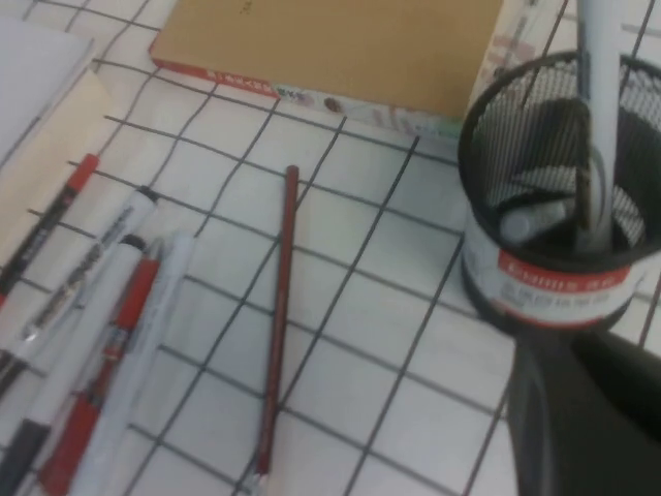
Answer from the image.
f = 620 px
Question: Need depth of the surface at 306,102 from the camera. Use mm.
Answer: 392 millimeters.

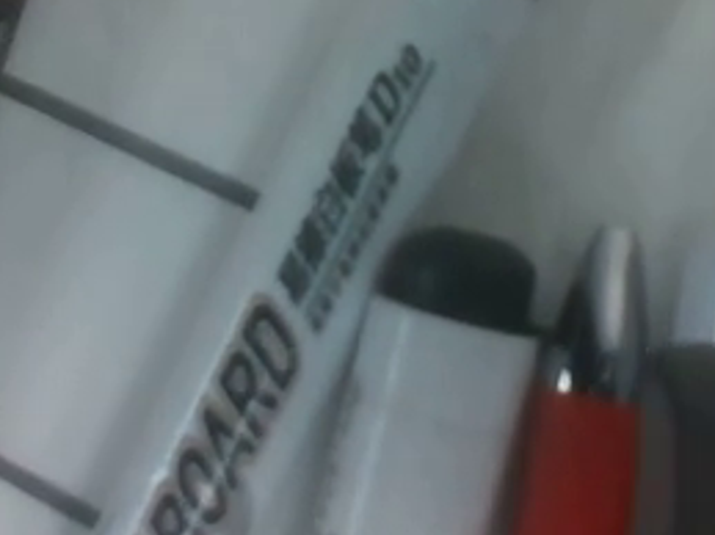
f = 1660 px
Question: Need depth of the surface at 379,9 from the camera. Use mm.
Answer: 165 millimeters.

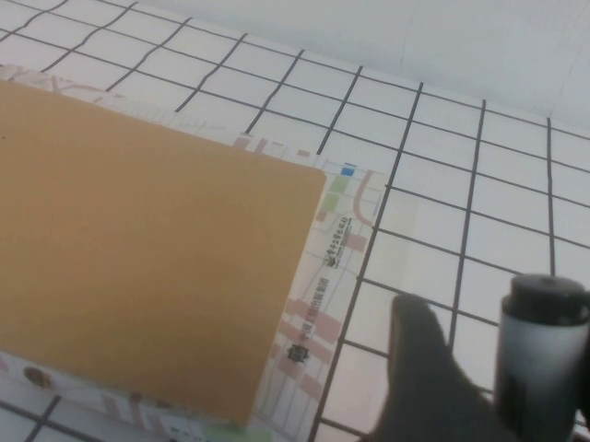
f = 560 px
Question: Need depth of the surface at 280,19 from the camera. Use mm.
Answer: 447 millimeters.

